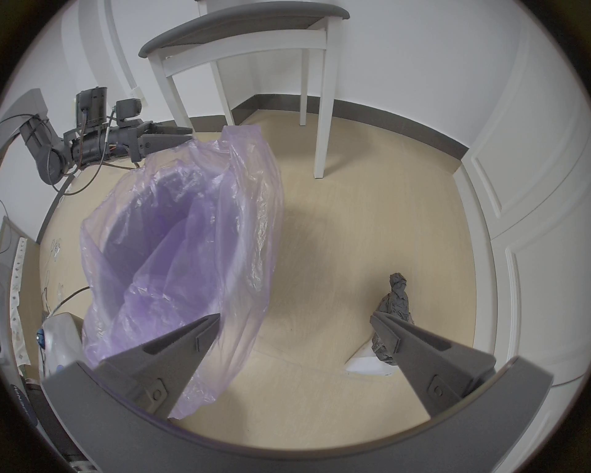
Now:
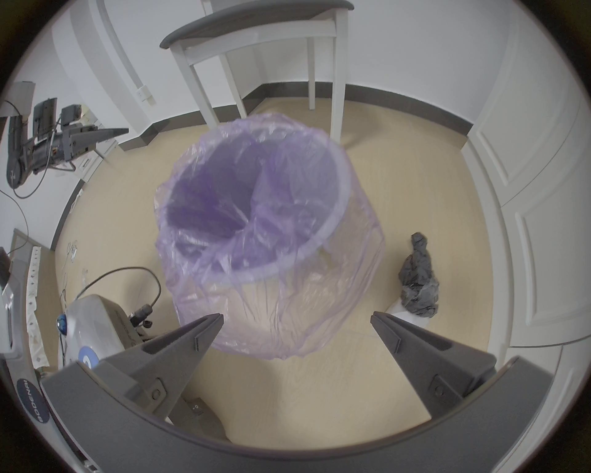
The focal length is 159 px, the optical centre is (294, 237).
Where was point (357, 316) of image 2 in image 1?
[325, 356]
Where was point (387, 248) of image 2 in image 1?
[364, 284]
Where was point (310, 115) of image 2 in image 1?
[299, 131]
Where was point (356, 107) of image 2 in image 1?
[348, 125]
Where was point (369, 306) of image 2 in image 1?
[340, 345]
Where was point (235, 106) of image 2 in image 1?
[223, 117]
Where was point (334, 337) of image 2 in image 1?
[300, 374]
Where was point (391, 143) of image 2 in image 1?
[380, 166]
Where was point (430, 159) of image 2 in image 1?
[420, 185]
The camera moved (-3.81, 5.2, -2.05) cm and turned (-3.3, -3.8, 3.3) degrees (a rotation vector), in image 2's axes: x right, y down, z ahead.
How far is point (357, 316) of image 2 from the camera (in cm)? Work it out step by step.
Match in image 1: (325, 356)
Lens distortion: too large to triangulate
Estimated depth: about 30.5 cm
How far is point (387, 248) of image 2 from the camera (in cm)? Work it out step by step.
Match in image 1: (364, 284)
Lens distortion: too large to triangulate
Estimated depth: about 35.3 cm
